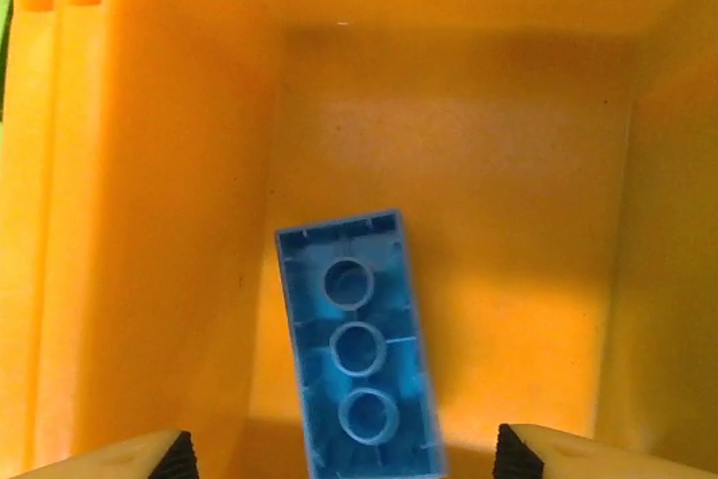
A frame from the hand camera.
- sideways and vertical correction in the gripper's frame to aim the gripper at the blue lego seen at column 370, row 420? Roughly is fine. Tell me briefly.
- It's 1 centimetre to the right and 2 centimetres down.
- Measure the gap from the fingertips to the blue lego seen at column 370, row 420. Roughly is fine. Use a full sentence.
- The blue lego seen at column 370, row 420 is located 4 centimetres from the end effector's fingertips.
